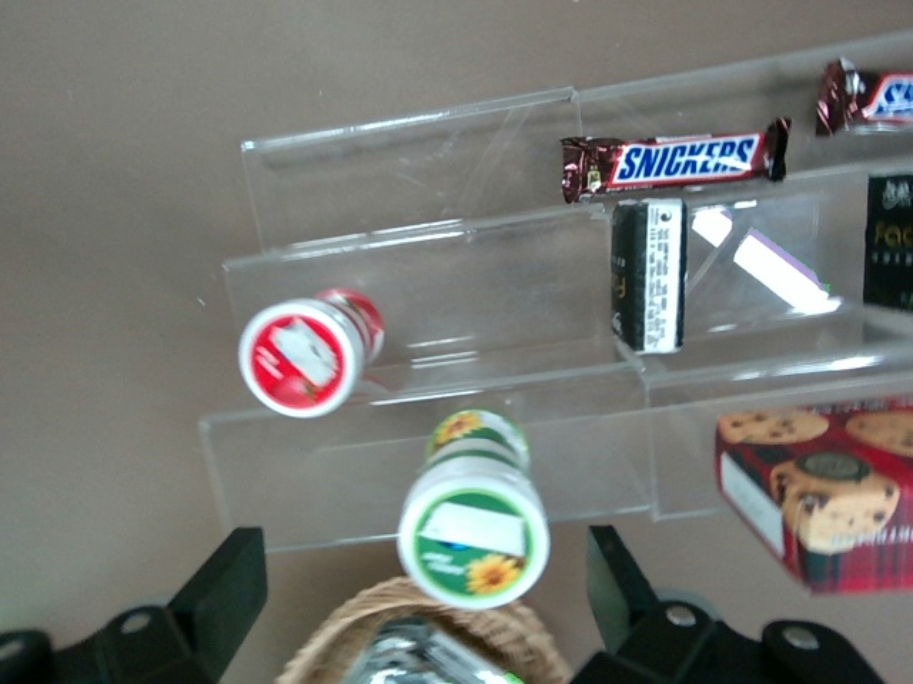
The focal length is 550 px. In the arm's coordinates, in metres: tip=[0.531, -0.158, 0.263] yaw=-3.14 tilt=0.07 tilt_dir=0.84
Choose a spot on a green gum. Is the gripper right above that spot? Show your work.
Green gum: pixel (472, 529)
Where the gripper would land: (455, 406)
Gap right in the image ≈ 0.011 m
Gap up in the image ≈ -0.022 m
Image right, in the arm's axes = (cos(yaw), sin(yaw)) = (cos(-3.14), sin(-3.14)) = (-1.000, -0.002)
Image up, in the arm's axes = (-sin(yaw), cos(yaw)) = (0.002, -1.000)
Move = gap right × image right + gap up × image up = 0.011 × (-1.000, -0.002) + (-0.022) × (0.002, -1.000) = (-0.011, 0.022) m
Target = tip + move = (0.531, -0.158) + (-0.011, 0.022) = (0.520, -0.136) m
Length of the move = √((-0.011)² + 0.022²) = 0.025 m
Lined up (within 0.02 m)? 0.025 ≥ 0.02, so no
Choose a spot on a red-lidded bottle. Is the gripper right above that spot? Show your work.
Red-lidded bottle: pixel (298, 358)
Where the gripper would land: (455, 406)
Gap right in the image ≈ -0.070 m
Gap up in the image ≈ 0.029 m
Image right, in the arm's axes = (cos(yaw), sin(yaw)) = (cos(-3.14), sin(-3.14)) = (-1.000, -0.002)
Image up, in the arm's axes = (-sin(yaw), cos(yaw)) = (0.002, -1.000)
Move = gap right × image right + gap up × image up = -0.070 × (-1.000, -0.002) + 0.029 × (0.002, -1.000) = (0.070, -0.029) m
Target = tip + move = (0.531, -0.158) + (0.070, -0.029) = (0.601, -0.187) m
Length of the move = √(0.070² + (-0.029)²) = 0.076 m
Lined up (within 0.02 m)? 0.076 ≥ 0.02, so no
